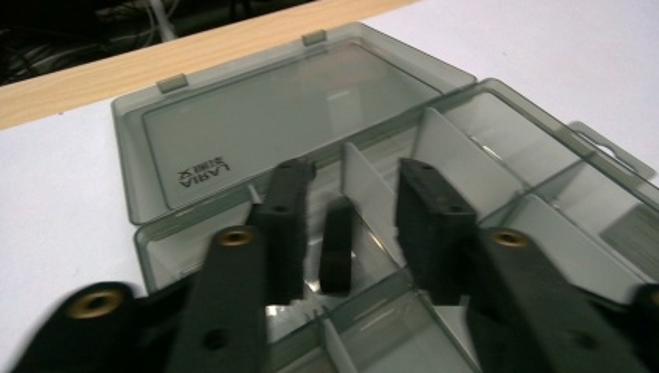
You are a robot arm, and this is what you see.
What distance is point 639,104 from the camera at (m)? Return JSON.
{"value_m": 0.232}

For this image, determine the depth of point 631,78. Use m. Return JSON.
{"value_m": 0.250}

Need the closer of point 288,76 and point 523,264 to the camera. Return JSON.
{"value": "point 523,264"}

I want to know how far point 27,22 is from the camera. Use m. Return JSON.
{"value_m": 1.172}

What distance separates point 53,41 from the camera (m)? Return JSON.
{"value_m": 1.271}

